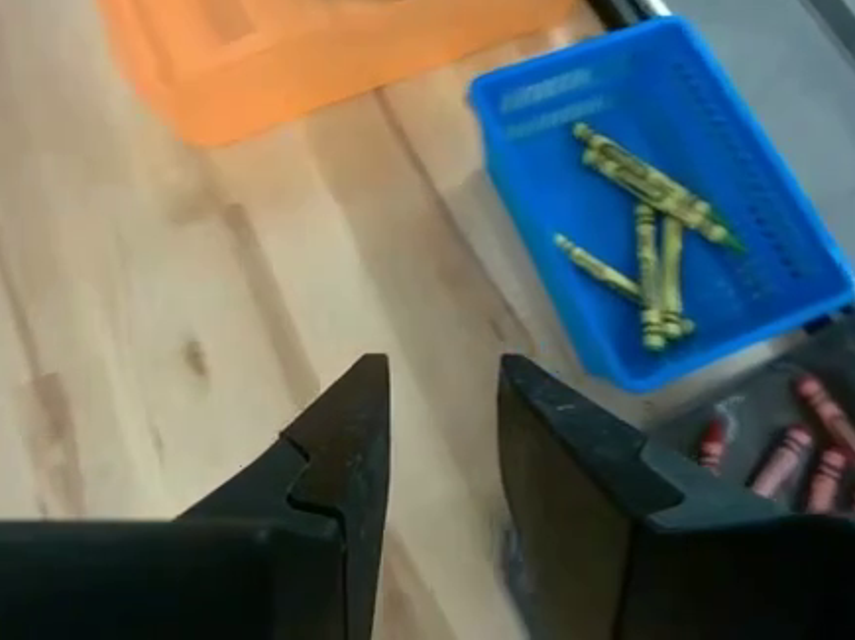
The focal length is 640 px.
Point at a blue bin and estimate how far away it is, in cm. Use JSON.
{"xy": [637, 81], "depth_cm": 32.7}
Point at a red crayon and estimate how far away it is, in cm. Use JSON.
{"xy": [812, 391], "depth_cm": 29.2}
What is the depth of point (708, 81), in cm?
29.3
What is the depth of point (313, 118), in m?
0.344
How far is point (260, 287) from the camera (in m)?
0.313
